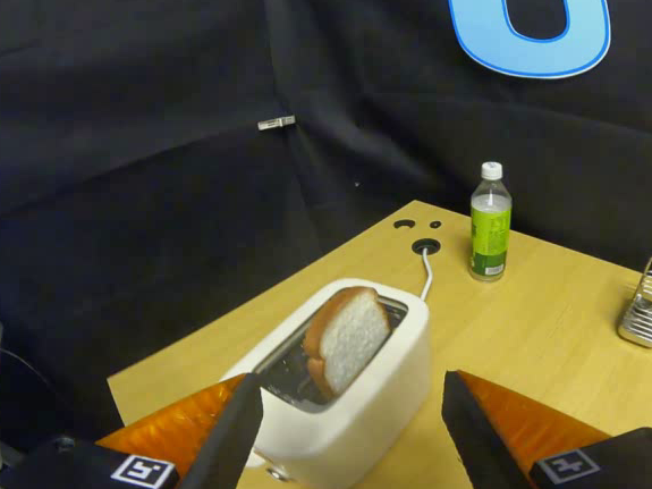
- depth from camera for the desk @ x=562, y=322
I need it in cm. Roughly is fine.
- 44 centimetres.
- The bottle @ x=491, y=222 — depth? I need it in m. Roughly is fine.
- 0.51 metres.
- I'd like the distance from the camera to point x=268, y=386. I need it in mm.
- 276 millimetres.
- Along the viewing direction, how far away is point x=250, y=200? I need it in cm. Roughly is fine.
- 102 centimetres.
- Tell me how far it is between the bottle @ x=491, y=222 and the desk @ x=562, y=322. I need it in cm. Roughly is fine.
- 20 centimetres.
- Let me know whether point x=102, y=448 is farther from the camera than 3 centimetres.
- Yes.
